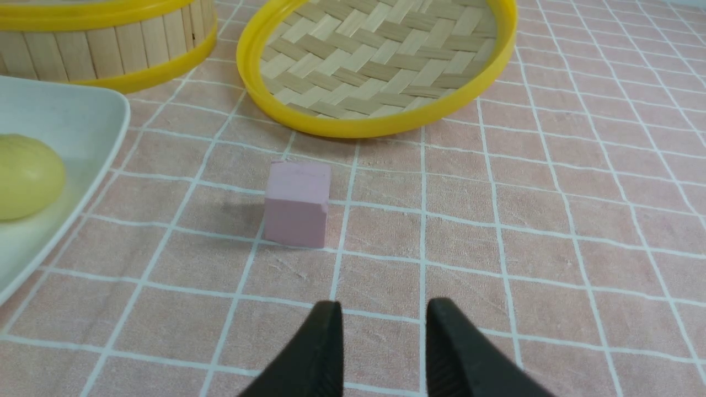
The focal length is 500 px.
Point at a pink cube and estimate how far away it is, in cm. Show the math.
Pixel: (297, 203)
Endpoints: (293, 246), (299, 162)
Span in the image = sqrt((299 - 293)^2 + (246 - 162)^2) = 84 px
Actual span: about 4.8 cm
Distance from the camera = focal length * actual span / span in the image = 500 * 4.8 / 84 = 28.6 cm
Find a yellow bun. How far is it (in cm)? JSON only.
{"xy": [27, 176], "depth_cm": 25.8}
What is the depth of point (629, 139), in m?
0.413
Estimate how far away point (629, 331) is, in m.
0.268
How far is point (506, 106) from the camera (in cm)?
43.4
